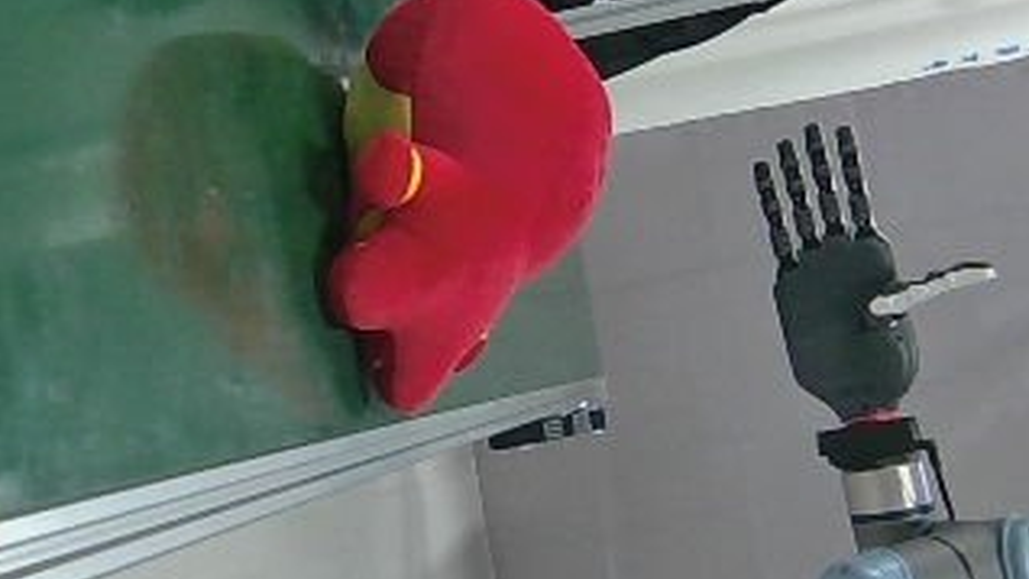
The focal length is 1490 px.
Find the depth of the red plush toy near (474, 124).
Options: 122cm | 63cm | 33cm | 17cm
63cm
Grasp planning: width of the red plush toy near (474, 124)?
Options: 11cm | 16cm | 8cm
11cm
